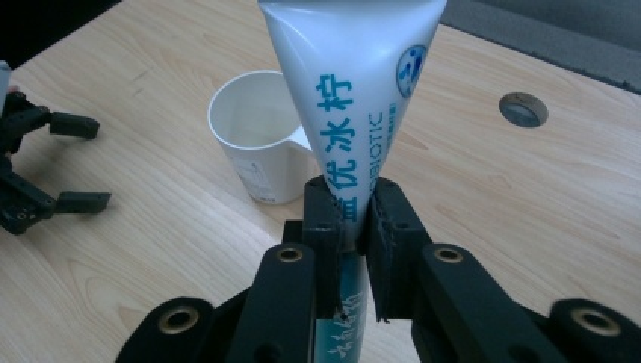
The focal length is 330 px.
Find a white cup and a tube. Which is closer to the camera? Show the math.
White cup: pixel (254, 123), depth ≈ 28.8 cm
Tube: pixel (349, 43), depth ≈ 6.3 cm
Compare the depths: 6.3 < 28.8
Closer: tube
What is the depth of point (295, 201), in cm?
30.9
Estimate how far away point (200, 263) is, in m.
0.282
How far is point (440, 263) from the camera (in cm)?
6.7
